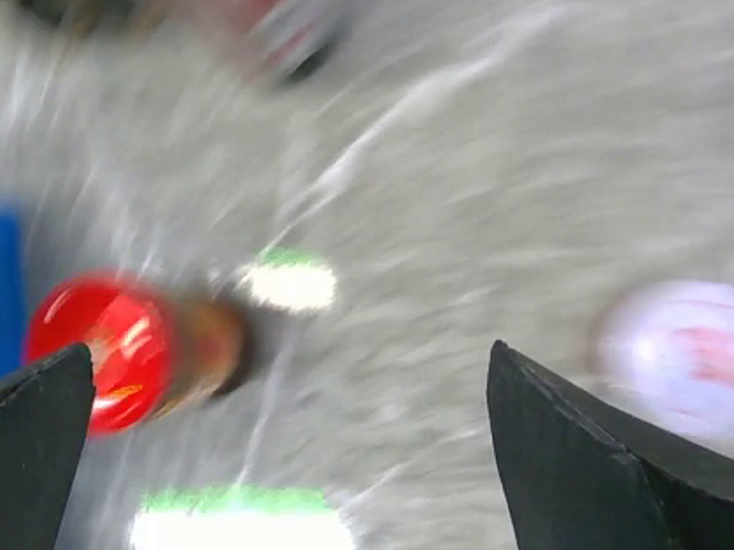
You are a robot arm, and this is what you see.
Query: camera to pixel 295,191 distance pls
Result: Maybe 40.6 centimetres.
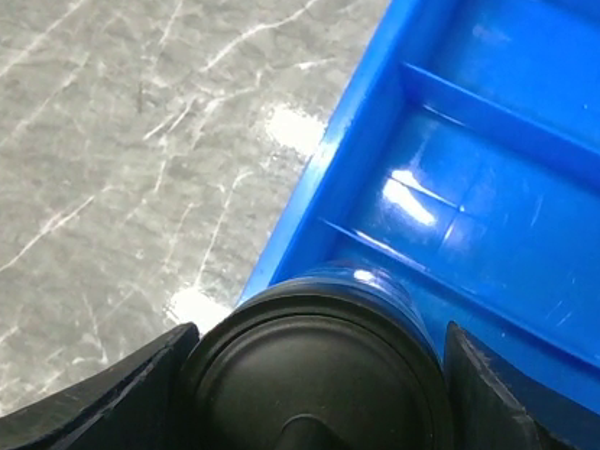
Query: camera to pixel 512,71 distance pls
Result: Maybe 31.3 centimetres.
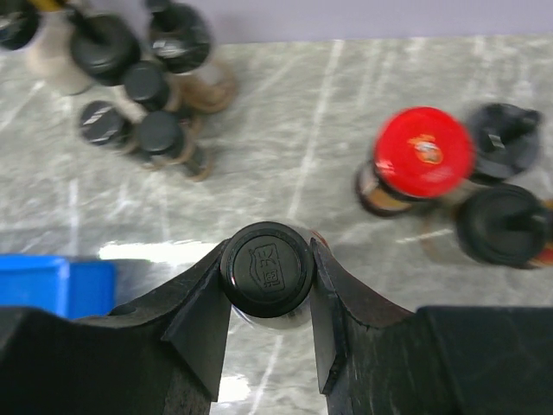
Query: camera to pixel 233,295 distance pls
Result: Maybe 11.5 centimetres.
